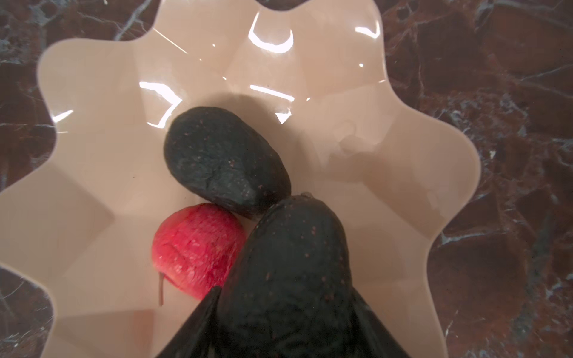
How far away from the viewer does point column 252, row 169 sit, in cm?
About 11.7 centimeters.

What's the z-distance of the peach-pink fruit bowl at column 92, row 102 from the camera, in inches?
About 5.2 inches.

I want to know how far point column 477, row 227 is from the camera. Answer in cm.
About 15.5 centimeters.

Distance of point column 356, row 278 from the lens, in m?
About 0.127 meters.

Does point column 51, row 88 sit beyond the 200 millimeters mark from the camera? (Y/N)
N.

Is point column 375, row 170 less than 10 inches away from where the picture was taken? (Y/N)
Y.

